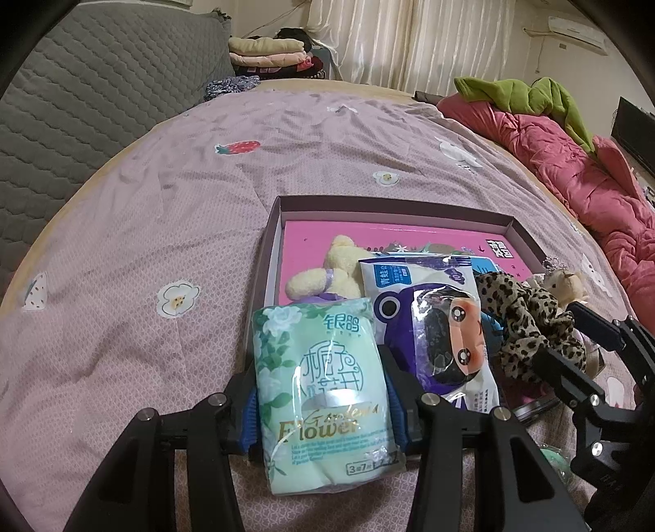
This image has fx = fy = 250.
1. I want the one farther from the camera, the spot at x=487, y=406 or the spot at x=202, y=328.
spot at x=202, y=328
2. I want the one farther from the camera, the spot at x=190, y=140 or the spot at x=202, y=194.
spot at x=190, y=140
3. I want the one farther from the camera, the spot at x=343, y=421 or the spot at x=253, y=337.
spot at x=253, y=337
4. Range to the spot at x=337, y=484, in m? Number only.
0.066
